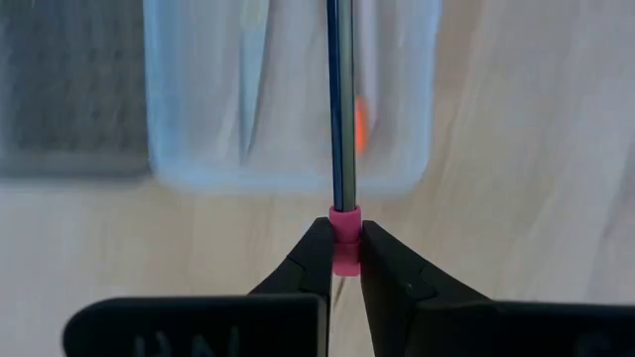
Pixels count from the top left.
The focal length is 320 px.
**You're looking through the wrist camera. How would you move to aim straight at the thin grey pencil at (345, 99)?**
Go 0.3 centimeters to the left and 4.6 centimeters up.

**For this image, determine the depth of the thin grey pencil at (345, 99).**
9.0 centimeters or so.

